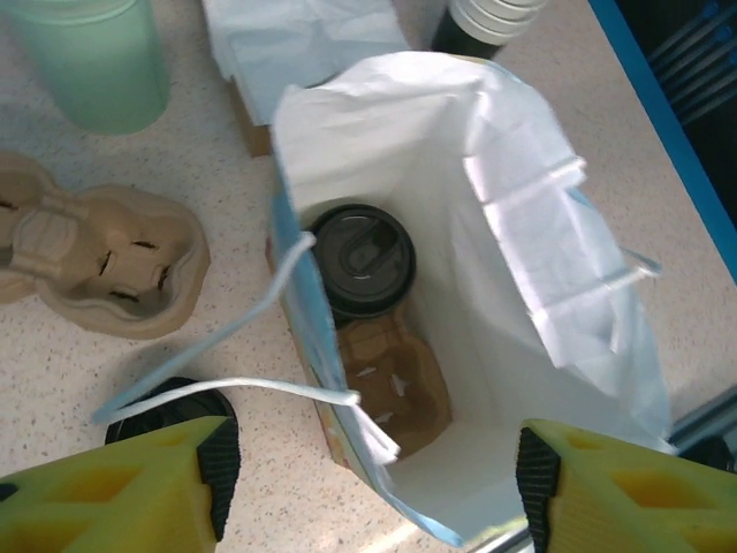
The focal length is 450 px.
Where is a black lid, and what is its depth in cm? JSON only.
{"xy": [364, 250], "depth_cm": 33.0}
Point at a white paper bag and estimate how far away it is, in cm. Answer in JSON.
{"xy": [525, 308], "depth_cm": 25.8}
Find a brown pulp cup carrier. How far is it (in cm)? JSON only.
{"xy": [389, 365], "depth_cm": 41.0}
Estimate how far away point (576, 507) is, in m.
0.067
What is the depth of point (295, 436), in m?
0.404
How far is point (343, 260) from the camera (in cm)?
32.3
